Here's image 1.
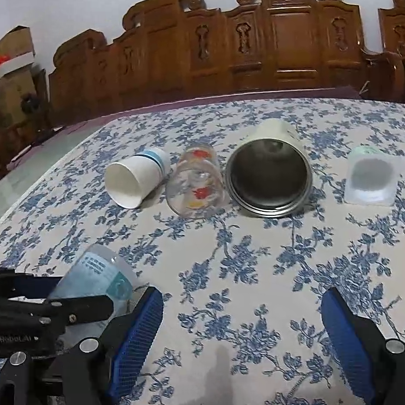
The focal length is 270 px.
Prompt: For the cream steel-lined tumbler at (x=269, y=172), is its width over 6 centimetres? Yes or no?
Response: Yes.

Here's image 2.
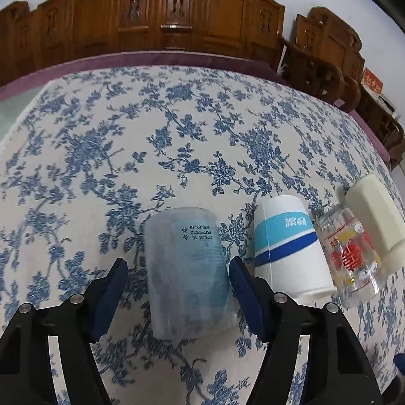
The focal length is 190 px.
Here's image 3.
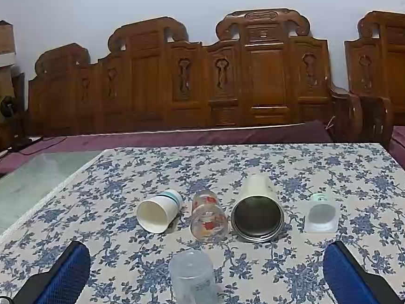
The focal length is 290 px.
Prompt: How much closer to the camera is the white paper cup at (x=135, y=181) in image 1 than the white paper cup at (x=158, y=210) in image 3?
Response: 20.0 centimetres.

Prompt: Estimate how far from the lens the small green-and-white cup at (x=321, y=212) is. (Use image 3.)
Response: About 47.7 centimetres.

